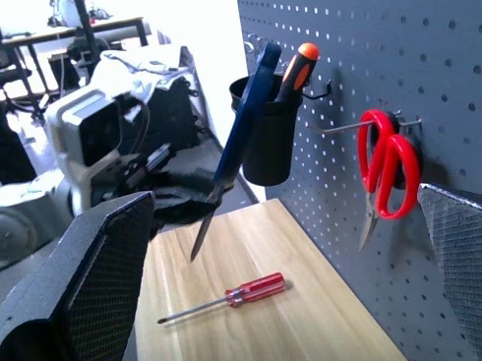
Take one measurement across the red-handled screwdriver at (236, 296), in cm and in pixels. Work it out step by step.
Actual size ≈ 17.9 cm
Opposite edges: (157, 323), (284, 280)
Size in pixels = √((284 − 157)² + (323 − 280)²) = 134 px
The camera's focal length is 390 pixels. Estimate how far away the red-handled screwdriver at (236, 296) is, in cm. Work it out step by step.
Depth = focal length × actual size / size in pixels = 390 × 17.9 / 134 = 52.1 cm
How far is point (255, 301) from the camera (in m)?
0.53
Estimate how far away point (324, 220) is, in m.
0.55
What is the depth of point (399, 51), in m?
0.29
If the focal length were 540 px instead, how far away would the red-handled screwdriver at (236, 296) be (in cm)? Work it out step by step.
Depth = focal length × actual size / size in pixels = 540 × 17.9 / 134 = 72.1 cm
